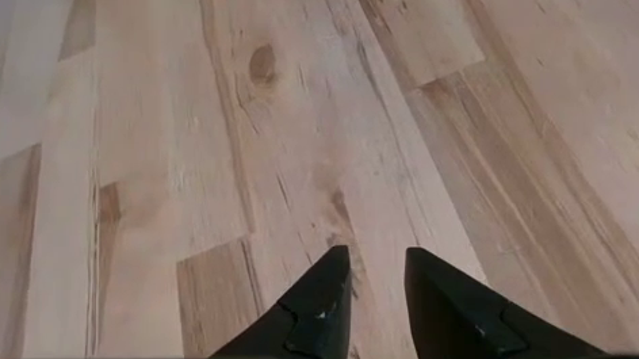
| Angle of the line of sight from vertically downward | 33 deg |
